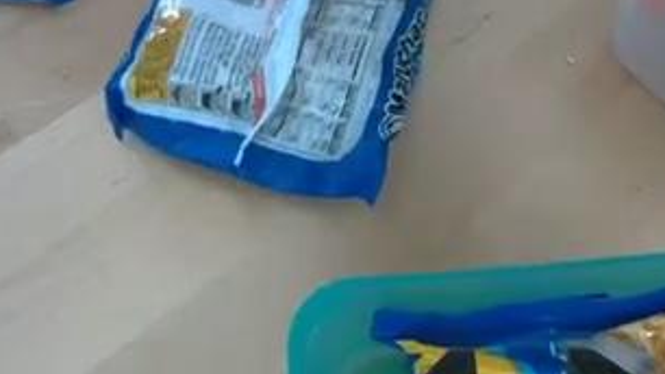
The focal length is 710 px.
The z-distance from the camera to the blue-white noodle packet seen at <663, 344> is 7.8 in.
The estimated depth of pixel <129, 122> from the camera is 10.9 in.
In the depth comparison of pixel <477, 166> and pixel <350, 344>, the closer one is pixel <350, 344>.
Relative to the camera, the teal tray seen at <337, 355> sits at a depth of 9.5 in.
The camera is separated from pixel <155, 207> by 10.9 in.
Pixel <429, 48> is at a depth of 11.9 in.
Pixel <233, 133> lies at roughly 10.4 in from the camera.
